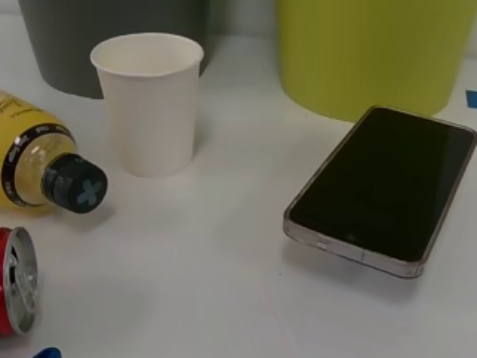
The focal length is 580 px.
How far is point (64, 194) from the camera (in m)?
0.327
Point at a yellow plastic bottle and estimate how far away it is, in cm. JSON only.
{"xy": [3, 148], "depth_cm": 33.2}
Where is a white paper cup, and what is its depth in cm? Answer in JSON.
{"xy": [148, 95], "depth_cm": 36.0}
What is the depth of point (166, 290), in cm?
31.7
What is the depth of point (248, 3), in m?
0.618
